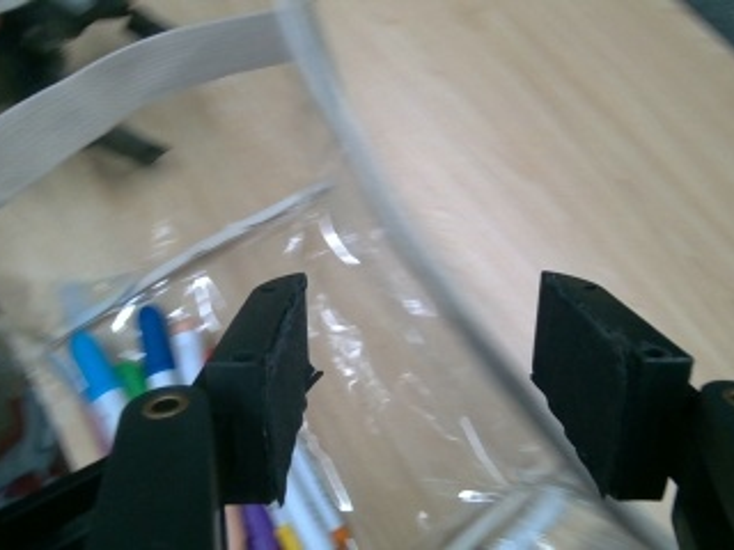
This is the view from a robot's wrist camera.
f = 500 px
Question: Let me know the depth of point (375, 301). Answer in mm.
Answer: 332

Question: distance from camera to point (331, 166) (mm)?
Answer: 367

Question: I need to know: is point (157, 42) nearer the camera than point (28, 457) is?
Answer: Yes

Question: Point (5, 106) is how far from point (457, 122) (mm)?
Answer: 328

Question: Distance, point (28, 457) to point (157, 42) (mm)?
Answer: 265

Question: How far back from the lens is point (5, 106) (mm)?
Answer: 357

Question: Distance from point (331, 166) to point (631, 244) (mm)?
Answer: 227

